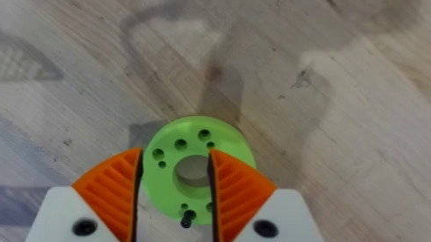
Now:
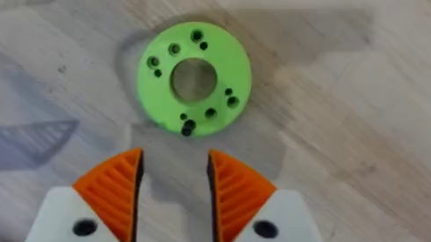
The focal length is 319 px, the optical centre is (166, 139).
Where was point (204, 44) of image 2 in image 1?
[211, 143]
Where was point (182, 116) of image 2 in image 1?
[183, 205]
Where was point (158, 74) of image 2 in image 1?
[162, 165]
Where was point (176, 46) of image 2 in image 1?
[182, 140]
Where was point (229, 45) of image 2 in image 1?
[236, 148]
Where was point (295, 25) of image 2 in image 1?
[307, 129]
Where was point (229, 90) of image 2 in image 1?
hidden
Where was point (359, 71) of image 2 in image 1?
[368, 179]
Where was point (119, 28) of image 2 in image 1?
[128, 111]
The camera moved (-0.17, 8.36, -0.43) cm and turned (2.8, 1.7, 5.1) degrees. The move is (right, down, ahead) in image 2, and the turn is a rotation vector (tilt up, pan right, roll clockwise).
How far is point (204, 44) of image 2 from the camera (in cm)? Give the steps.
Match in image 1: (211, 143)
Lens distortion: small
Corrected for the turn = (211, 143) rotated by (-2.8, -1.7, -5.1) degrees = (202, 155)
Shift in y = 155 - 44 = 111 px
Pixels from centre = 155 - 139 = 16 px
Depth = (focal length * move down - pixels from centre * move ahead) / shift = (319 * 8.36 - 16 * (-0.43)) / 111 = (2666.84 - (-6.88)) / 111 = 2673.72 / 111 = 24.1 cm
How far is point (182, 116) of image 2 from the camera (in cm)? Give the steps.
Match in image 1: (183, 205)
Lens distortion: small
Corrected for the turn = (183, 205) rotated by (-2.8, -1.7, -5.1) degrees = (180, 220)
Shift in y = 220 - 116 = 104 px
Pixels from centre = 220 - 139 = 81 px
Depth = (focal length * move down - pixels from centre * move ahead) / shift = (319 * 8.36 - 81 * (-0.43)) / 104 = (2666.84 - (-34.83)) / 104 = 2701.67 / 104 = 26.0 cm
